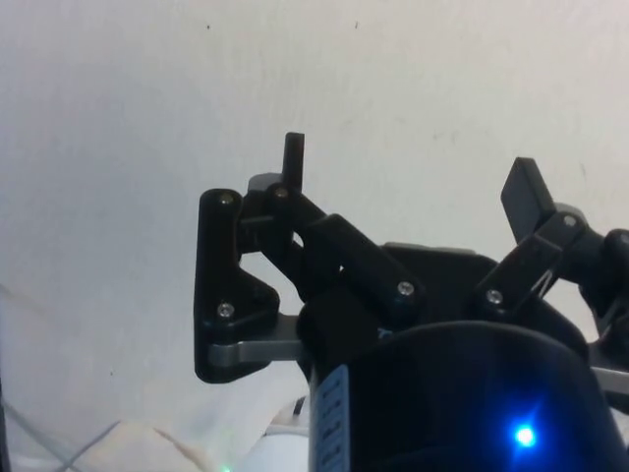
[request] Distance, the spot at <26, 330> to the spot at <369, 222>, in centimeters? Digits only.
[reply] 38.3
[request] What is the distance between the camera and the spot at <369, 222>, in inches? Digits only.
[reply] 22.9
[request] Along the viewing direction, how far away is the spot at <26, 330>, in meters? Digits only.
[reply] 0.643
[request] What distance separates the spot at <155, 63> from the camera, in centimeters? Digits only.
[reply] 48.5
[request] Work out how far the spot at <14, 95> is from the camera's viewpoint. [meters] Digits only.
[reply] 0.497
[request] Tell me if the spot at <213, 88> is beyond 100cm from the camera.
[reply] No.
